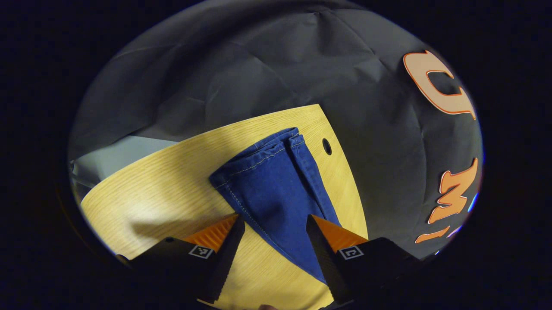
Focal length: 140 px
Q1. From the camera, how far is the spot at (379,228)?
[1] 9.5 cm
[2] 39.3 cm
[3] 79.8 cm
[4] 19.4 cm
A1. 2

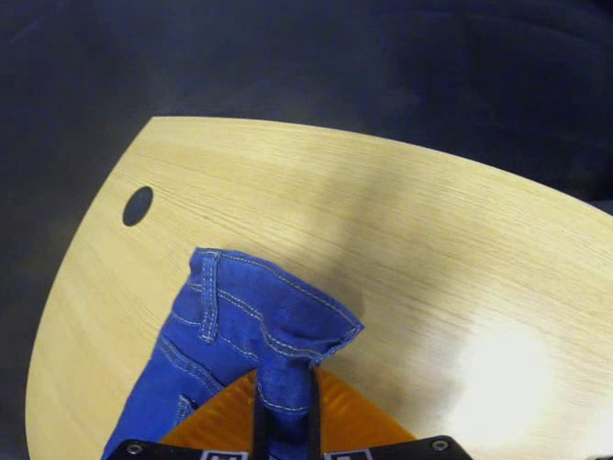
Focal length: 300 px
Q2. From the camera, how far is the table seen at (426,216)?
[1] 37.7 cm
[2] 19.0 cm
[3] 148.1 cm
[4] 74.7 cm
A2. 2

